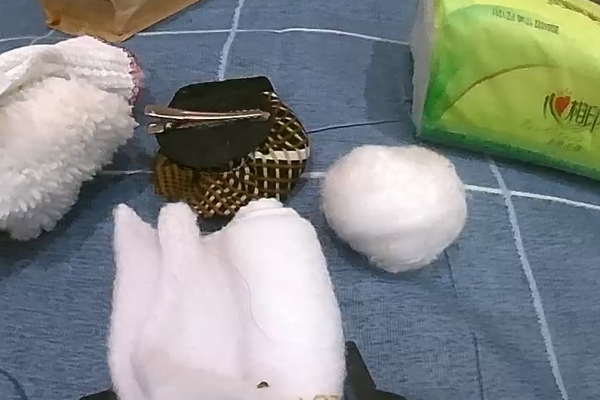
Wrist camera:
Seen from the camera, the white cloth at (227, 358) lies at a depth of 10.2 cm.
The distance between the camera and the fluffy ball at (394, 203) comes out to 12.5 cm.
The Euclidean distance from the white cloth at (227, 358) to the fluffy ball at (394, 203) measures 6.3 cm.
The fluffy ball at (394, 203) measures 4.1 cm across.
